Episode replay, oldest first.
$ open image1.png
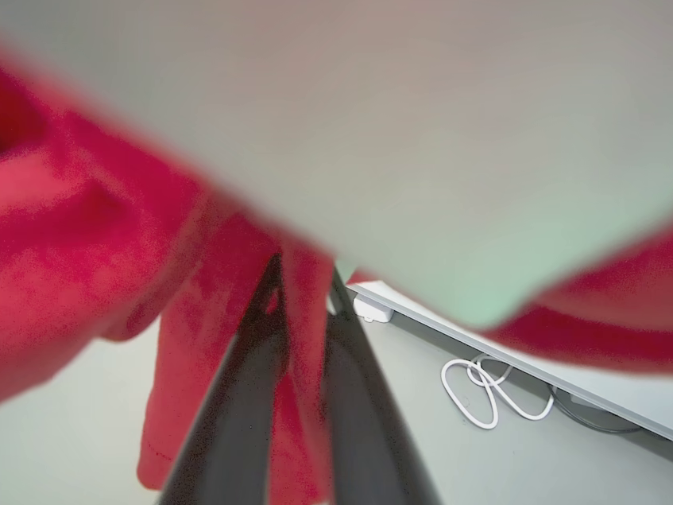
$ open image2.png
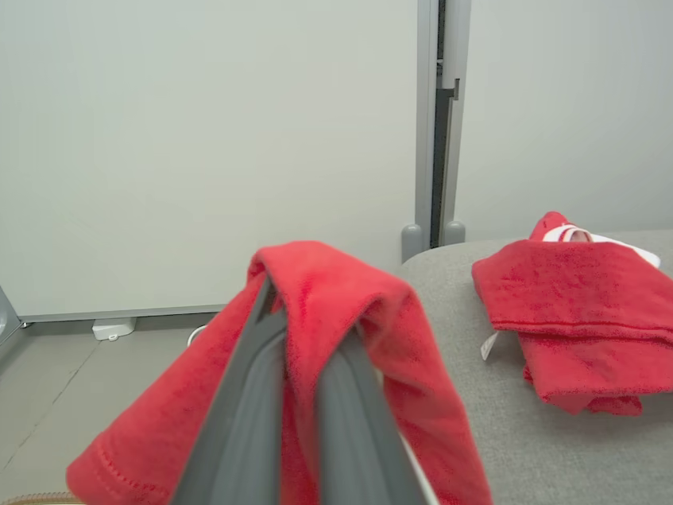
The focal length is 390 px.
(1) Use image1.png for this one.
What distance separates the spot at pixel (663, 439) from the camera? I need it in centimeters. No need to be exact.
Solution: 71 centimetres
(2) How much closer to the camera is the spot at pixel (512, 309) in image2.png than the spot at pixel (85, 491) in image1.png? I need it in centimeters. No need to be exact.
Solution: 29 centimetres
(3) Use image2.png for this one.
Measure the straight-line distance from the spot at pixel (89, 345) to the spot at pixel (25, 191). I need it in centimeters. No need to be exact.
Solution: 40 centimetres
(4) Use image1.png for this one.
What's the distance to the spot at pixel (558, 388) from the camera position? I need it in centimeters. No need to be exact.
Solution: 72 centimetres
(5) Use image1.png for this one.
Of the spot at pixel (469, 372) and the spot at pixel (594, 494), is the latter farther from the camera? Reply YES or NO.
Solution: NO
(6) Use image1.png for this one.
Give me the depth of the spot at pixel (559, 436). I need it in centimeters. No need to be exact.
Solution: 72 centimetres
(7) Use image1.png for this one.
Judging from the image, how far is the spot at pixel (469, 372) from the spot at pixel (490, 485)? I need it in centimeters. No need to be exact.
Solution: 23 centimetres
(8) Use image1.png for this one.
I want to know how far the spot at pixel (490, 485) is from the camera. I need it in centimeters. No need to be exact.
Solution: 63 centimetres
